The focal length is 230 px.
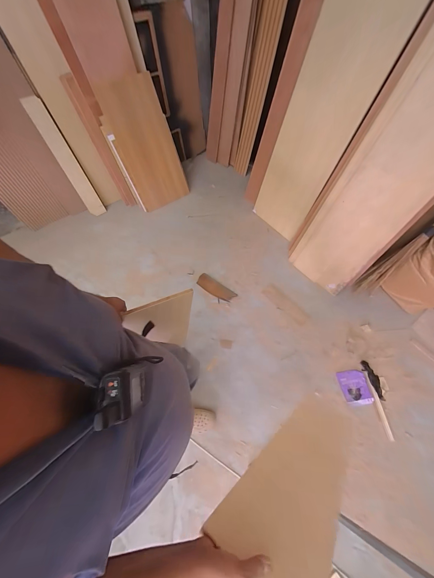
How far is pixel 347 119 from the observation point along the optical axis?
1.299 m

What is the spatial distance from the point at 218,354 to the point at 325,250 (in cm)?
99.4

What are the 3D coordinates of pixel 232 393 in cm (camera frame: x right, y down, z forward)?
(9.1, 63.2, 138.2)

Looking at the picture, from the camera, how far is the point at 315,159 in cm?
159.7

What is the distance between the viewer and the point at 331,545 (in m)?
0.408

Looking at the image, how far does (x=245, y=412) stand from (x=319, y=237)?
3.989ft

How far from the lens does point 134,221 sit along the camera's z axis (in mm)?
2029

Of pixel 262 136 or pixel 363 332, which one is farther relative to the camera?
pixel 262 136

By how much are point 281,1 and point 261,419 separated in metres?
2.750

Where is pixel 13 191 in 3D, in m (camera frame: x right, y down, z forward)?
(-1.510, -0.724, 1.695)

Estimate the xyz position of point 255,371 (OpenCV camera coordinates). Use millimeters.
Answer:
(240, 516, 1425)

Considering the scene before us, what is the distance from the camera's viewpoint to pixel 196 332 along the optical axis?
61.49 inches

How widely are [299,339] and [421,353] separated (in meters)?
0.750

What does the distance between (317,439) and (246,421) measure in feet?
1.243

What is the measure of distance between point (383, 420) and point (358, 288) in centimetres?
81.8

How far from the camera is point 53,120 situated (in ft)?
4.919

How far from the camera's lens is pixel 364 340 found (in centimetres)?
148.0

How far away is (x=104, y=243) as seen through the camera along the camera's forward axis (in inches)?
78.43

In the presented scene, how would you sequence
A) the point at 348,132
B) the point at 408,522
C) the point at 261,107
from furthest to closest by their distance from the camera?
the point at 261,107 → the point at 348,132 → the point at 408,522

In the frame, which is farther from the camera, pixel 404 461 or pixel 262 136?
pixel 262 136

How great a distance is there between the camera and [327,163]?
1.522m

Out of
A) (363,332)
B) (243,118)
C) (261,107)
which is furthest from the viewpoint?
(243,118)

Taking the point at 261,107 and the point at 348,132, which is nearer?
the point at 348,132
